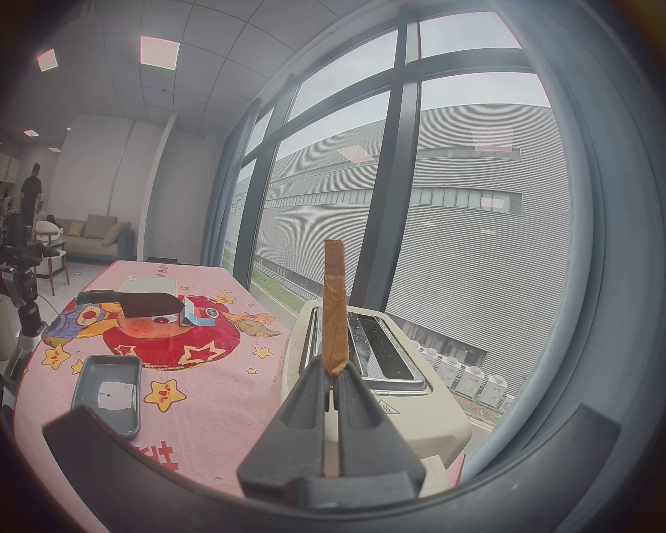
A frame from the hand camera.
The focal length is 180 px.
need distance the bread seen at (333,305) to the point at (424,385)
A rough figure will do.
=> around 4 inches
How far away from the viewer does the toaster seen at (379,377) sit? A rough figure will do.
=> around 4 inches
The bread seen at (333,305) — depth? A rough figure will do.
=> around 3 inches
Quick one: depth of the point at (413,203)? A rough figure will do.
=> around 24 inches
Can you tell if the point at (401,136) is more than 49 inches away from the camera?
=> no
